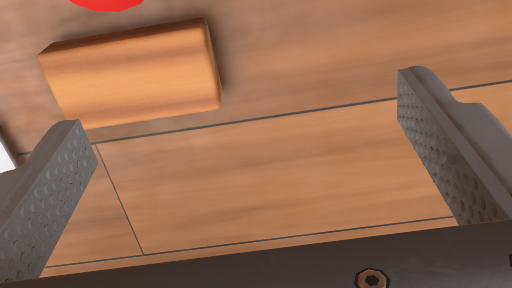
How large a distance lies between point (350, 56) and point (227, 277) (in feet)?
0.952

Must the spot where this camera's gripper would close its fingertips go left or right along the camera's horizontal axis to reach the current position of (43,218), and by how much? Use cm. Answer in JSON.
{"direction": "left", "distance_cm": 5.4}

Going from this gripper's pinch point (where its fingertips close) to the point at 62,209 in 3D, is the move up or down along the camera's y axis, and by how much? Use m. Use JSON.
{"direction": "down", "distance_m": 0.029}

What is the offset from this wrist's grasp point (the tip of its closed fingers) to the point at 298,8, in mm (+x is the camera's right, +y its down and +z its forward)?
(37, -89, 157)

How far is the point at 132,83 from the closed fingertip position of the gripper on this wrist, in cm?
17.9

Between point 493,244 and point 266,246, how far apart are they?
1.277 feet

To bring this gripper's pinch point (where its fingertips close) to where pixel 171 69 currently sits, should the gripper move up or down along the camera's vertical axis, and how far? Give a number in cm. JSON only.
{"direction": "up", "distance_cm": 4.4}

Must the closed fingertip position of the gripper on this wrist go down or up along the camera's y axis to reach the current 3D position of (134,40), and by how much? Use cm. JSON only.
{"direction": "up", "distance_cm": 6.2}

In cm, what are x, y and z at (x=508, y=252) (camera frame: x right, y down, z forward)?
(3.5, 1.5, 5.9)

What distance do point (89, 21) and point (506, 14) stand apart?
0.306m

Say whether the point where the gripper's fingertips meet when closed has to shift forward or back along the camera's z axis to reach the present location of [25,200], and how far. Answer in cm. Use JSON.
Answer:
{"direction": "back", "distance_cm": 3.7}

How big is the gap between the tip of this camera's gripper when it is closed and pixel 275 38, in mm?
184

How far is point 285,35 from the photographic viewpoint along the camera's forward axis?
320 mm

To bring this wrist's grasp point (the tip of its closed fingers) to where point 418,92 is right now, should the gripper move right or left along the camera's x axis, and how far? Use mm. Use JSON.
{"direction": "right", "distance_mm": 54}

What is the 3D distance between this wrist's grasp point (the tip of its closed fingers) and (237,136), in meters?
0.215

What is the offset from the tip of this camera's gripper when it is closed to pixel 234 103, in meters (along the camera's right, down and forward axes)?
(-0.012, -0.024, 0.197)

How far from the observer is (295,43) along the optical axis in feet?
1.060

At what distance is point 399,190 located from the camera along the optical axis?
0.400m

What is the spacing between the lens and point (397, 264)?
0.197 feet

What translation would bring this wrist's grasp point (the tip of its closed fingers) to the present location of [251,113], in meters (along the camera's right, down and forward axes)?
(0.002, -0.016, 0.203)
